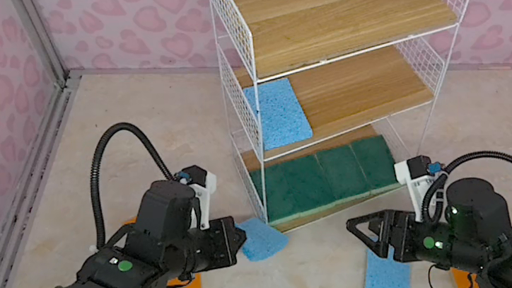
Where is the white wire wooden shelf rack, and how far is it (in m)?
(326, 32), 0.700 m
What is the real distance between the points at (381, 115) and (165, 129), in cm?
50.7
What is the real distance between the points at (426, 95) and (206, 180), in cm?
37.0
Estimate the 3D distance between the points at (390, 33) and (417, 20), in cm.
4.8
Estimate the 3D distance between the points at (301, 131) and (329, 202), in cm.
24.2
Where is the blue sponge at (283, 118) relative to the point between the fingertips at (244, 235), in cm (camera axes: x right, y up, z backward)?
6.1, 18.1, 1.8
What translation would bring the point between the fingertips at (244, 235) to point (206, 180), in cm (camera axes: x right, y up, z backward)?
-5.0, 9.1, 5.2
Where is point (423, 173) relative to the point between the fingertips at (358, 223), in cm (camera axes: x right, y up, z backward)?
8.2, 8.4, 6.5
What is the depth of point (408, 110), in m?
0.829
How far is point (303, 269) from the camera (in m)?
0.928
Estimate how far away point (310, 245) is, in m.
0.955
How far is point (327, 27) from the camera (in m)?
0.707
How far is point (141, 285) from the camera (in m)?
0.580
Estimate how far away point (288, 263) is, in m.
0.936
